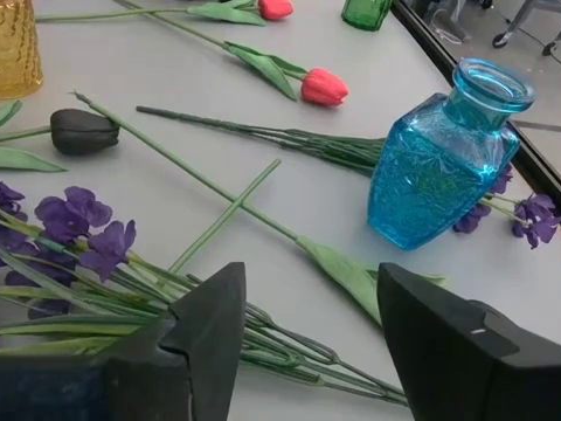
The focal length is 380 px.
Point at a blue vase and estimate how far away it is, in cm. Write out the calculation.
Position in the image: (443, 158)
Edge pixels: (371, 227), (519, 79)
Size in pixels = √((519 - 371)² + (227 - 79)²) = 209 px
Actual size ≈ 12.8 cm
Depth = focal length · actual size / size in pixels = 380 · 12.8 / 209 = 23.3 cm
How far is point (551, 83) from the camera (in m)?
3.032
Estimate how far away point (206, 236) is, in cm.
23.9
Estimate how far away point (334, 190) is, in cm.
30.7
